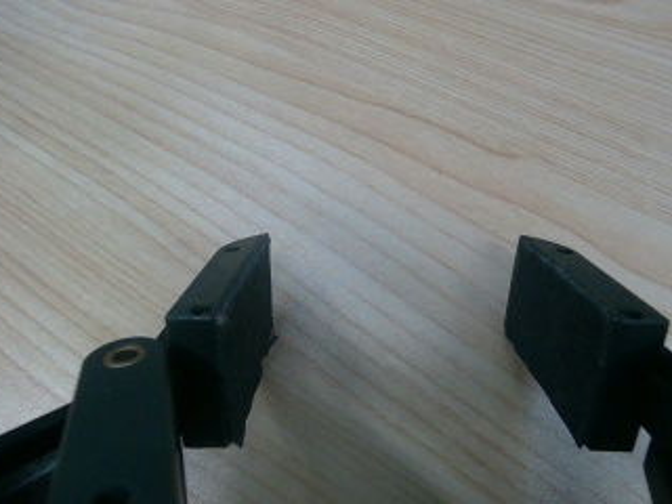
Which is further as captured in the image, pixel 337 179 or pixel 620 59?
pixel 620 59

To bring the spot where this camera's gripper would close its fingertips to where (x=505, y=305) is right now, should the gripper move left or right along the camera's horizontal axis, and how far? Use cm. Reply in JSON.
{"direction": "right", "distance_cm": 3.0}

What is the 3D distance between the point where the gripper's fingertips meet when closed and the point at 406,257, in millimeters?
9

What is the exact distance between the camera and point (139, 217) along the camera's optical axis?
124mm

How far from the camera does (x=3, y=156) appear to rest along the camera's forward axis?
0.137 metres

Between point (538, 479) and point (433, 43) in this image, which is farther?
point (433, 43)

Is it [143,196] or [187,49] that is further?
[187,49]

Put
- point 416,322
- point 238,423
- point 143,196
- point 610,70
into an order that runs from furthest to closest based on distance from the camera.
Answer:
point 610,70 > point 143,196 > point 416,322 > point 238,423

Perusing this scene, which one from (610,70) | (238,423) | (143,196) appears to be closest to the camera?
(238,423)

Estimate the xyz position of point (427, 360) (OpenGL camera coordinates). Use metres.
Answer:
(0.021, -0.024, -0.103)

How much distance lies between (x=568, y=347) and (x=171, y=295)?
0.287 ft

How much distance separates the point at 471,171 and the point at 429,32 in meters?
0.064

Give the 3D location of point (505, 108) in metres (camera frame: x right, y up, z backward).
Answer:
(0.053, 0.045, -0.142)

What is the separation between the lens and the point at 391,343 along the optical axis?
0.345 feet

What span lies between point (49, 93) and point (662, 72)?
8.00 inches

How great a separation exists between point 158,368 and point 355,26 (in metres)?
0.145

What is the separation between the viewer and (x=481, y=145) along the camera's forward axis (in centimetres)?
13.5

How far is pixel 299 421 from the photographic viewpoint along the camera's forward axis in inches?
3.82

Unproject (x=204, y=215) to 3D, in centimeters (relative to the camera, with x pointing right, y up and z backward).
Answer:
(-3.5, 1.0, -12.4)

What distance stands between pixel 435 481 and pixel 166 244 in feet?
0.279

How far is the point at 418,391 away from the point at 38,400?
3.27 inches

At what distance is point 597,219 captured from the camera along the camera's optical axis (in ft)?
0.396

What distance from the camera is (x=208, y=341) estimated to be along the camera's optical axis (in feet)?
0.209

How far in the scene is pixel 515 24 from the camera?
164mm

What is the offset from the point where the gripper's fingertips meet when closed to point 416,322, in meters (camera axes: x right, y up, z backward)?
(0.008, -0.010, 0.005)

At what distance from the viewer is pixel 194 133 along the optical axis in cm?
14.0

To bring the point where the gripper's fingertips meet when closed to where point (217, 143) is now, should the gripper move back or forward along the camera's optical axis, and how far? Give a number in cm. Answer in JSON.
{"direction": "forward", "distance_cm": 2.5}
